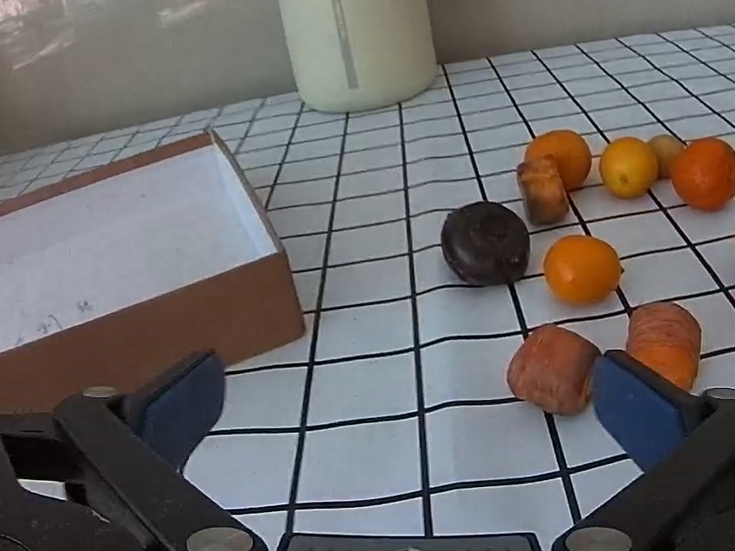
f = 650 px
### To get the empty brown cardboard box near x=108, y=347 over to the dark round fruit near x=484, y=243, would it have to go right or left in the image?
right

### To reach the dark round fruit near x=484, y=243, which vertical direction in the picture must the empty brown cardboard box near x=108, y=347 travel?
up

### Considering only width, is the dark round fruit near x=484, y=243 narrow enough to pass between fingers opened to 76 millimeters? Answer yes or no.
yes

